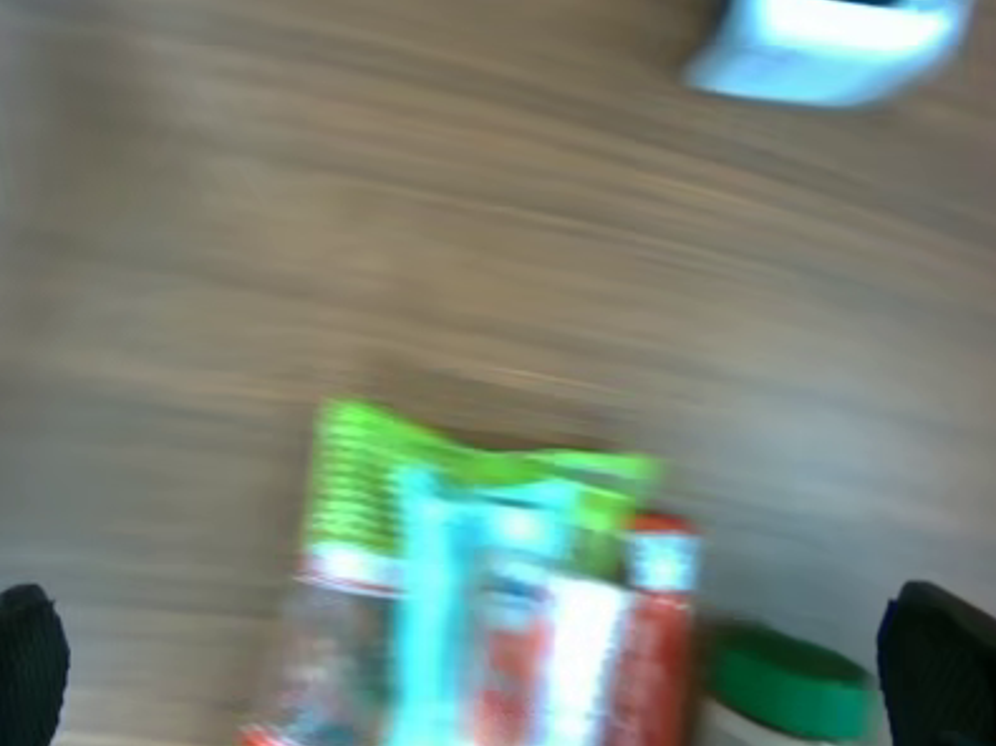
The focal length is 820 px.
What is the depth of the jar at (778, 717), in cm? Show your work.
Real size ≈ 6.6 cm
Endpoints: (705, 705), (867, 732)
Apparent size = √((867 - 705)² + (732 - 705)²) = 164 px
Distance = focal length × real size / apparent size = 820 × 6.6 / 164 = 33.0 cm
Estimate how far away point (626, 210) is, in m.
0.374
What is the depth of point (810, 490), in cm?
39.9
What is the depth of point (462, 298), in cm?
35.6
